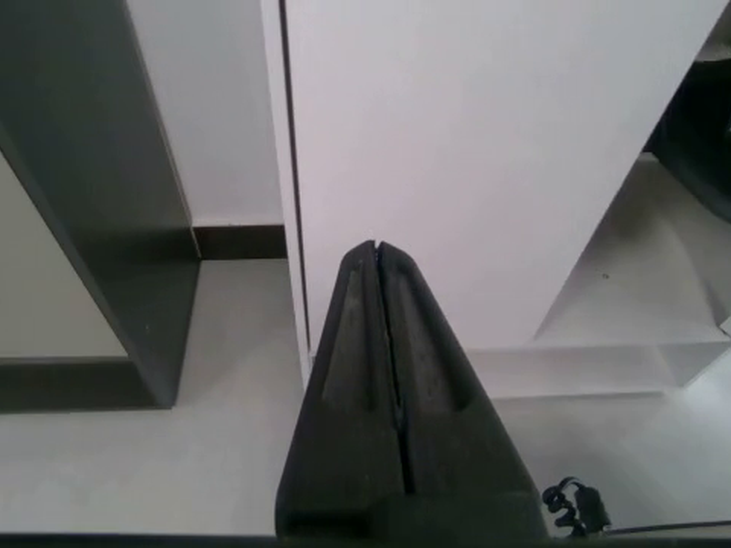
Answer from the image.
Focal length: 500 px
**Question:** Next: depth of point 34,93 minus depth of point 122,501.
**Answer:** -23 cm

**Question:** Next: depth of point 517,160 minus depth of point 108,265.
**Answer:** -10 cm

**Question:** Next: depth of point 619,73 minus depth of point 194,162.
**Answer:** -37 cm

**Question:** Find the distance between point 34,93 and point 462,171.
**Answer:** 35 cm

